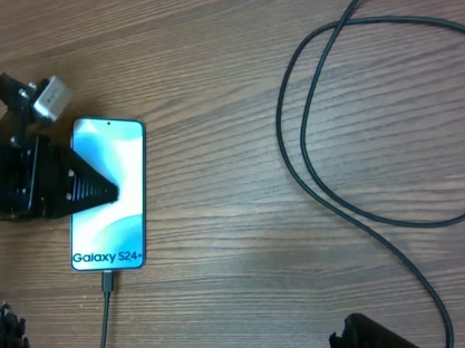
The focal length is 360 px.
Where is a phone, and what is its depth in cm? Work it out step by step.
Position in the image: (107, 242)
Opposite edges: (108, 119), (108, 269)
Size in the image = 269 − 119 = 150 px
Real size ≈ 15.6 cm
Depth = focal length × real size / size in the image = 360 × 15.6 / 150 = 37.4 cm
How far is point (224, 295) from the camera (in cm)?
37.0
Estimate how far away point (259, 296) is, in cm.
36.1
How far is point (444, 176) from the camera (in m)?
0.323
